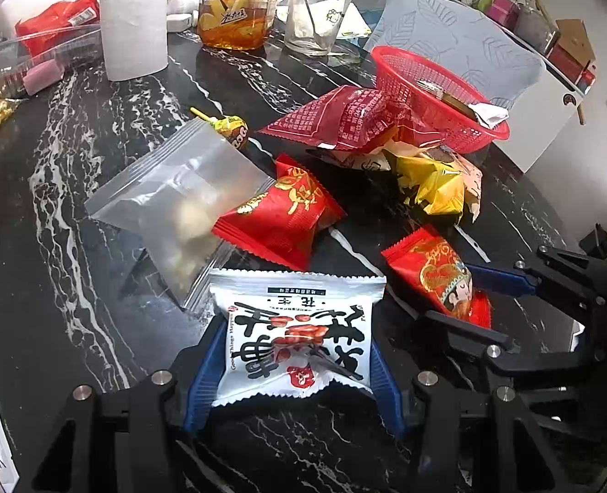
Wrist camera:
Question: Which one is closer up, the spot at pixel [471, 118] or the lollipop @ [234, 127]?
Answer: The lollipop @ [234, 127]

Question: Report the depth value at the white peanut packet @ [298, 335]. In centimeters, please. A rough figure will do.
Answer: ~10 centimeters

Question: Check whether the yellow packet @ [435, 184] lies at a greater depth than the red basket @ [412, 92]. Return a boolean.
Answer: False

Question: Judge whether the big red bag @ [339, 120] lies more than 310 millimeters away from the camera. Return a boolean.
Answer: False

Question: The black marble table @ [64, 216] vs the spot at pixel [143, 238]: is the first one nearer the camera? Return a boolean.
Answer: False

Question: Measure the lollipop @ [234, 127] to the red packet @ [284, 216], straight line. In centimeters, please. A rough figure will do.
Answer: ~8 centimeters

